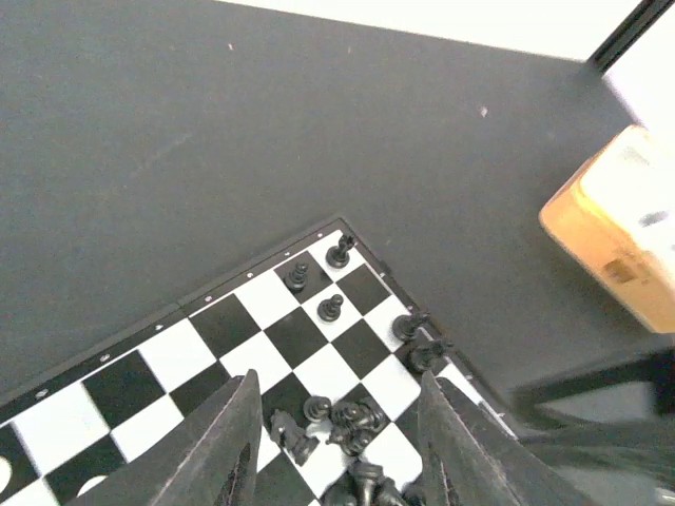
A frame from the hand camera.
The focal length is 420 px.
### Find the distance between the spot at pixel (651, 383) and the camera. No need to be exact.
Around 18 centimetres

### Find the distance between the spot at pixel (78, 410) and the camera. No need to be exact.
Around 21 centimetres

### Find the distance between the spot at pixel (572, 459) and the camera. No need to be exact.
Around 14 centimetres

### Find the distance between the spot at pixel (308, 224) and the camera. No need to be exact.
Around 33 centimetres

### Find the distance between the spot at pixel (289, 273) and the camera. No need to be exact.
Around 28 centimetres

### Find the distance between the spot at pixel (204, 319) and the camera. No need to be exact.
Around 25 centimetres

